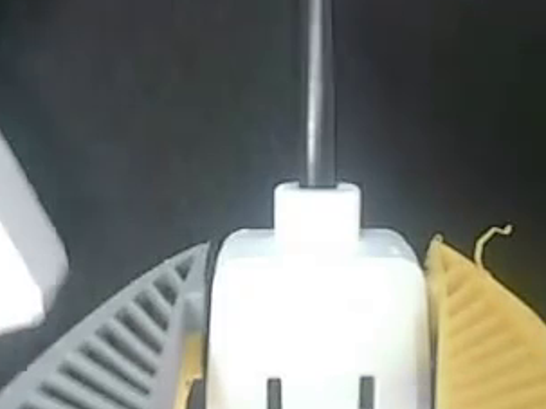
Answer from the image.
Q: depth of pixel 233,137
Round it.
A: Its depth is about 0.17 meters.
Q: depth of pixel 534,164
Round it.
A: Its depth is about 0.17 meters.
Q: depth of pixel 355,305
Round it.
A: Its depth is about 0.12 meters.
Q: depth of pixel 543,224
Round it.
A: Its depth is about 0.17 meters.
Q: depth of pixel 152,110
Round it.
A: Its depth is about 0.16 meters.
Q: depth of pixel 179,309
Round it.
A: Its depth is about 0.11 meters.
